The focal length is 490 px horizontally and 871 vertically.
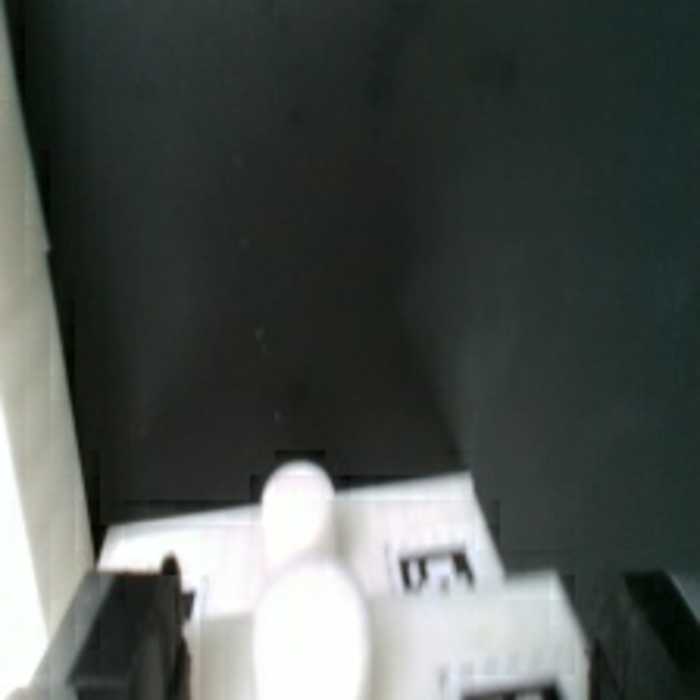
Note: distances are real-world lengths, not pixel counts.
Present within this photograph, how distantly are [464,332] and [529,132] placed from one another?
1.48 inches

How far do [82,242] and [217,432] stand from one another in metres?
0.046

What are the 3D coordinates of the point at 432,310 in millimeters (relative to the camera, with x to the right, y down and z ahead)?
(24, -6, 150)

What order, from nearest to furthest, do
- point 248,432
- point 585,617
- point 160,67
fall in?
point 160,67, point 248,432, point 585,617

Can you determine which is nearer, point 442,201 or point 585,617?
point 442,201

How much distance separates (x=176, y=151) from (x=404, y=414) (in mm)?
79

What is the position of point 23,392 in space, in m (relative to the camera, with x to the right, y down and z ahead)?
(-0.078, 0.006, 0.116)

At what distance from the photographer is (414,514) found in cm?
15.2

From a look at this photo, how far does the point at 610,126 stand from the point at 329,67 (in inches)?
3.29

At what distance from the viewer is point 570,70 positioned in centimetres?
14.1

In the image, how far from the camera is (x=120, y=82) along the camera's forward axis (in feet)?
0.410

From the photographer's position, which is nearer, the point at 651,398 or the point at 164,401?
the point at 164,401

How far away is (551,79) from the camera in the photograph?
0.462 ft

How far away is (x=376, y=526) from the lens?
149 millimetres

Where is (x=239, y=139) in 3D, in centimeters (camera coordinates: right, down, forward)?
(-3.1, -3.1, 13.2)

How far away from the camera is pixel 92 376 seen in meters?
0.139

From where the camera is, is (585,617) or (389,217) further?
(585,617)

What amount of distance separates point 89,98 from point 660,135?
16.1 cm

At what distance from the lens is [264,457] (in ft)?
0.496

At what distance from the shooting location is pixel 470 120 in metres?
0.140

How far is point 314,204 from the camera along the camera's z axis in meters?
0.138

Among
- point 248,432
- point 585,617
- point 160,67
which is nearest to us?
point 160,67

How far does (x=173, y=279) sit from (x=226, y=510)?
4.4cm
